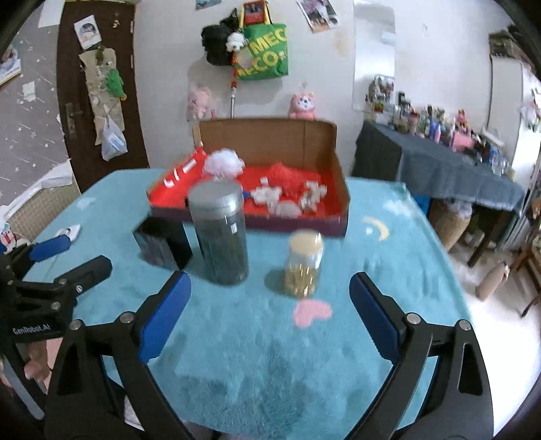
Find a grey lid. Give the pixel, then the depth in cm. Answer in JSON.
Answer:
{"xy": [215, 197], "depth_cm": 19.6}

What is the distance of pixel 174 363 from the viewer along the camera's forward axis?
16.7 centimetres

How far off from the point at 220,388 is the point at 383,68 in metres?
1.647

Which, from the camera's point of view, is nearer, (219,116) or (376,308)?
(376,308)

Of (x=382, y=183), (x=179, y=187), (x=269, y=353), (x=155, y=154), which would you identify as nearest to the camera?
(x=269, y=353)

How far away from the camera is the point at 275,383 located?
0.156m

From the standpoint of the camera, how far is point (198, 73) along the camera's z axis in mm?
1218

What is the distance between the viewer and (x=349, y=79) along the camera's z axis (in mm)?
1094

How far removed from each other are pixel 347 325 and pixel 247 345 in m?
0.116

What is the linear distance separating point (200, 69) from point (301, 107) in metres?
0.800

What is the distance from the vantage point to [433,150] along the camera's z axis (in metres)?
0.781

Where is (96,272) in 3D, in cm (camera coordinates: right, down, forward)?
(-12.5, 4.1, 10.9)

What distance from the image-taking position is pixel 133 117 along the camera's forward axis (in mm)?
1387

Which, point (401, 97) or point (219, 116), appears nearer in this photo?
point (401, 97)

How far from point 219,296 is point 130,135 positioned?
5.913 feet

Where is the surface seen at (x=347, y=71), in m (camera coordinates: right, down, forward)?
(0.521, -0.951, 1.066)

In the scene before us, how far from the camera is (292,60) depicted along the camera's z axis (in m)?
1.090

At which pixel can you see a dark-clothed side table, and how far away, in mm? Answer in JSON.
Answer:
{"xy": [440, 183], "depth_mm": 719}

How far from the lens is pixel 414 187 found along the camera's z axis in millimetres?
769
